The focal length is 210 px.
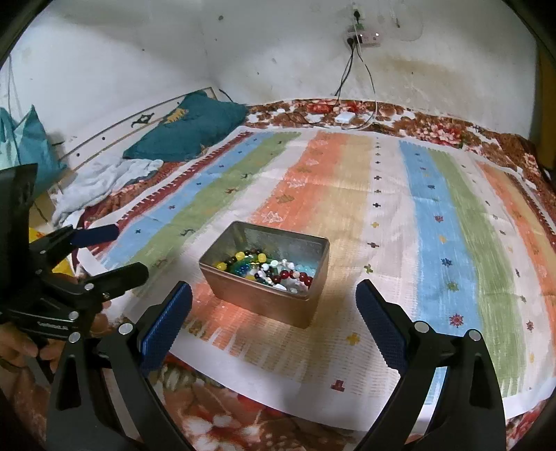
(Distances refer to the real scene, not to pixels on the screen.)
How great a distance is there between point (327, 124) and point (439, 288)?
2.760ft

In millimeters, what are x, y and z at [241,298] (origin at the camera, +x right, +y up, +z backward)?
(-44, -87, -249)

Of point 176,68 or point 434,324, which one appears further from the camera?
point 176,68

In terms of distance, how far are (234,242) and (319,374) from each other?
0.21 metres

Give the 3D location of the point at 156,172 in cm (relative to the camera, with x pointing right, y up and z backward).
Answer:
(-45.3, 20.4, -69.3)

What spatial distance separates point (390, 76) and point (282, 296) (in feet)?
3.79

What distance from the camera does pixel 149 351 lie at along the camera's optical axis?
60mm

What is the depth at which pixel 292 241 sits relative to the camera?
0.28m

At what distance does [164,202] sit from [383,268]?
1.757ft

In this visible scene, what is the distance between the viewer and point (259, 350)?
215mm

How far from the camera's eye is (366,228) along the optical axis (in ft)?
1.17

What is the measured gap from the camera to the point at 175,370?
194 millimetres

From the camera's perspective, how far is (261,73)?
104.6cm

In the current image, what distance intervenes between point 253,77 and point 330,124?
63.6cm

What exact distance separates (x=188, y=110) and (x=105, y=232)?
102.3 cm

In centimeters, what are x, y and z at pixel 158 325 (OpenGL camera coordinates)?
(-4.9, -4.1, -7.2)

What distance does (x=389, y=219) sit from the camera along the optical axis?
364mm

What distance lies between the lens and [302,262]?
30.0cm

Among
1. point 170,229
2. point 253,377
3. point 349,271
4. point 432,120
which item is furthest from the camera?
point 432,120

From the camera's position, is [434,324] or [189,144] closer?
[434,324]

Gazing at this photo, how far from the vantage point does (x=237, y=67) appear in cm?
106.0

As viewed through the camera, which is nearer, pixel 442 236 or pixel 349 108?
pixel 442 236

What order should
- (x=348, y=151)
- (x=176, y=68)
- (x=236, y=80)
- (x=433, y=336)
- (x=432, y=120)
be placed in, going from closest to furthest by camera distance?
(x=433, y=336) → (x=348, y=151) → (x=432, y=120) → (x=176, y=68) → (x=236, y=80)
